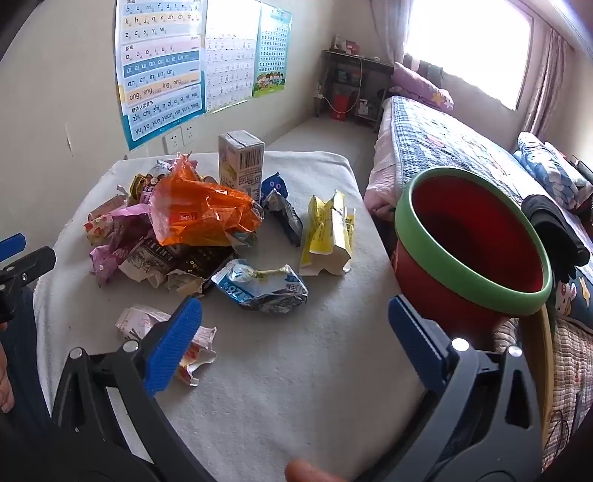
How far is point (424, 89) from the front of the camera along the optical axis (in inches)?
56.43

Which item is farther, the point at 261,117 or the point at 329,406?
the point at 261,117

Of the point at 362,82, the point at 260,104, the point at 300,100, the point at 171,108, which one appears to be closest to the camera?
the point at 171,108

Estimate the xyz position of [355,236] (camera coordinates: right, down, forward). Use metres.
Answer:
(0.086, 0.005, 0.314)

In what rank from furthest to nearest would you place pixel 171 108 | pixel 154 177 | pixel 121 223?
pixel 171 108 → pixel 154 177 → pixel 121 223

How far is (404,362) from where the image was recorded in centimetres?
18.9

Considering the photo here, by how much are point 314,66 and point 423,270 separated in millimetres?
2097

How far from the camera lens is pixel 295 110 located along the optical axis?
1.68m

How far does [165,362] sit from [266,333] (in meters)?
0.15

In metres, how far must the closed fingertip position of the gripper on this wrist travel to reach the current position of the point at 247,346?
0.11

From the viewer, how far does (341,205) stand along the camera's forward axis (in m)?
0.29

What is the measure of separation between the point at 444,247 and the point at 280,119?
148.8 cm

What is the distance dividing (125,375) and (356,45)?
276.4cm

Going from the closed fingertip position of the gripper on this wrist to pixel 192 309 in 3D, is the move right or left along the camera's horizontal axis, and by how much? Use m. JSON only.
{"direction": "left", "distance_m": 0.048}

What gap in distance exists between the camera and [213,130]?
0.93m

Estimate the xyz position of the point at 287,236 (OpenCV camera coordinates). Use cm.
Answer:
(-0.9, 0.5, 29.5)

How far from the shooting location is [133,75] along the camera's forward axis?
429 millimetres

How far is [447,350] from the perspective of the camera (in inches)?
2.36

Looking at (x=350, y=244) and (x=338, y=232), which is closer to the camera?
(x=338, y=232)

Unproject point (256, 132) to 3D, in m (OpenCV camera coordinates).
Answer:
(-0.237, -0.617, 1.289)

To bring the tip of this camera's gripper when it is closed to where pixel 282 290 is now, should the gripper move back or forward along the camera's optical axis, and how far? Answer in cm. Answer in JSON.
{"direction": "forward", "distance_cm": 7.6}

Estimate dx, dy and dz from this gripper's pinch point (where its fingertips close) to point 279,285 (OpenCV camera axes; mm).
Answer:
(-16, 14, 86)

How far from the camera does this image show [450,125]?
1.02 meters

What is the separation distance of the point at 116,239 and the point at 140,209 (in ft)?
0.21

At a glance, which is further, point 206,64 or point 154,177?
point 206,64

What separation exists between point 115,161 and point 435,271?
81.5cm

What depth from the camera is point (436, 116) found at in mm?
1103
